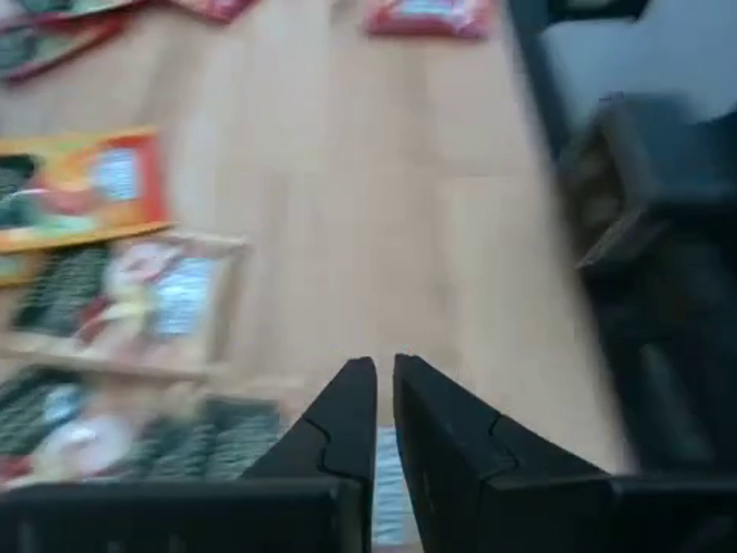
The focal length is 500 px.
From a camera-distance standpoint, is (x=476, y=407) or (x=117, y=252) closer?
(x=476, y=407)

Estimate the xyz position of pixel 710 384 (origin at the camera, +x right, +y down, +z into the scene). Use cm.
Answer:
(9.1, 2.9, 13.8)

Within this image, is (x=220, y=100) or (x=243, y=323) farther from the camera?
(x=220, y=100)

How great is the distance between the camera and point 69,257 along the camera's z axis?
184mm

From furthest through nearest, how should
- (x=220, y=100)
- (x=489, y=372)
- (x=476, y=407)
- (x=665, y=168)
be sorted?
(x=220, y=100), (x=489, y=372), (x=665, y=168), (x=476, y=407)

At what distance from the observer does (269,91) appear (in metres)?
0.242

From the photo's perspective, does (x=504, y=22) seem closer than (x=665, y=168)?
No

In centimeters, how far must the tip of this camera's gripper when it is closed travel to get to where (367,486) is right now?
4.9

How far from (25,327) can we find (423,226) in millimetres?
153

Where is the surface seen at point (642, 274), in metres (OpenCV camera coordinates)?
(0.080, -0.001, 0.152)

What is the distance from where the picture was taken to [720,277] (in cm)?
14.3

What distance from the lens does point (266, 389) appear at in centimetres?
16.1

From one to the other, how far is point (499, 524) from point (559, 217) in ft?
0.533

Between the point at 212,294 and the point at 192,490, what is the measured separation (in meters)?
0.153

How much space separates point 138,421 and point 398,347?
0.090m

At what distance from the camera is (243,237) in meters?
0.195

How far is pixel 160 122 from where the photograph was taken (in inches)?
9.13

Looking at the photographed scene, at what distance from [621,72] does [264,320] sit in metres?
0.206

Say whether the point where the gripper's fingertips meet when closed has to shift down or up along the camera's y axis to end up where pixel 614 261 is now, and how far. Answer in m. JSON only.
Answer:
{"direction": "up", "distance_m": 0.025}

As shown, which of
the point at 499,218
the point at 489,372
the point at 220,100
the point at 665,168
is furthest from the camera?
the point at 220,100

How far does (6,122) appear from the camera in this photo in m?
0.234

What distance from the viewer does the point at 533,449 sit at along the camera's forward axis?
0.066 m

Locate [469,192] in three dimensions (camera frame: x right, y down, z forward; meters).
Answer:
(0.040, -0.034, 0.207)

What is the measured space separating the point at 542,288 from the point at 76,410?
0.546 feet

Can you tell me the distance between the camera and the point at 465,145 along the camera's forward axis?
22.1 centimetres

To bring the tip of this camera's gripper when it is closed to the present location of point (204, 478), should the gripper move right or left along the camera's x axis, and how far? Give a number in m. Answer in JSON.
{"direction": "left", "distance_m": 0.051}

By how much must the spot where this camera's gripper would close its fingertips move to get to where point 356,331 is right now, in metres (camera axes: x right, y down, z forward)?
(-0.006, -0.001, 0.064)
